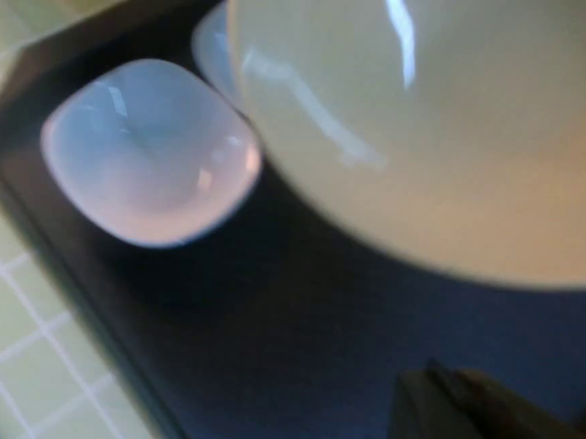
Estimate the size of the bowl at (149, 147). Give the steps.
Actual size ≈ 13.5 cm
Opposite edges: (92, 82), (212, 229)
Size in pixels = √((212 − 92)² + (229 − 82)²) = 190 px
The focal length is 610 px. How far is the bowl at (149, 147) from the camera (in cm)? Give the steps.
Distance = focal length × actual size ÷ size in pixels = 610 × 13.5 ÷ 190 = 43.3 cm
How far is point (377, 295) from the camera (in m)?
0.413
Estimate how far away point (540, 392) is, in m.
0.398
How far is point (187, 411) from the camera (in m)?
0.372
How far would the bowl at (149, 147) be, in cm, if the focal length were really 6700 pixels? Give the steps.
Distance = focal length × actual size ÷ size in pixels = 6700 × 13.5 ÷ 190 = 476.1 cm
